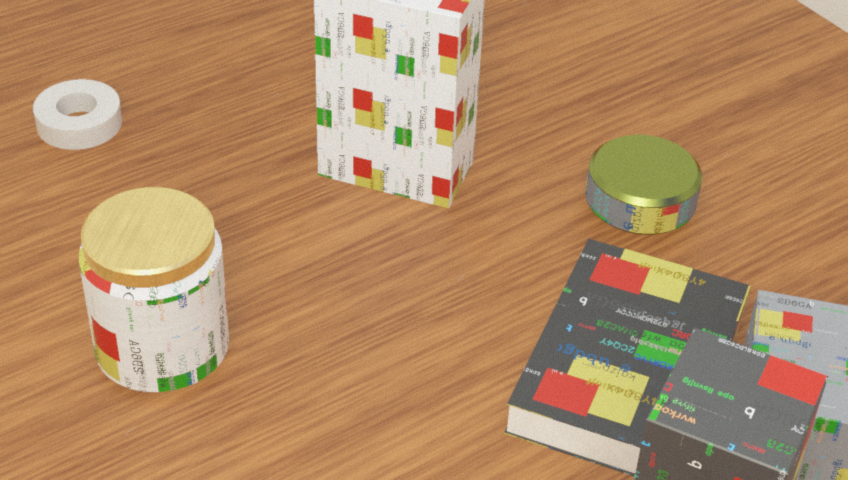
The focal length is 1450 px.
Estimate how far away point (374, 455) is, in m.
0.92
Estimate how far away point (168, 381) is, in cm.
93.8
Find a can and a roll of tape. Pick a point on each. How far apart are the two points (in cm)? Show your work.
Can: pixel (643, 184), depth ≈ 107.1 cm
Roll of tape: pixel (79, 126), depth ≈ 112.7 cm
Gap in the image plane ≈ 43.3 cm
Depth gap = 112.7 − 107.1 = 5.6 cm
Distance = √(gap in the image plane² + depth gap²) = √(43.3² + 5.6²) = 43.7 cm
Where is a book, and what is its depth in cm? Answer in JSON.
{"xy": [615, 351], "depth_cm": 95.2}
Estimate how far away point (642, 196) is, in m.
1.06
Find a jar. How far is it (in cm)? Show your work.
Location: (154, 289)
Edges: (139, 188), (172, 389)
Size in the image = √((172 − 139)² + (389 − 188)²) = 204 px
Physical size ≈ 13.2 cm
Distance = focal length × physical size / size in the image = 1450 × 13.2 / 204 = 93.8 cm
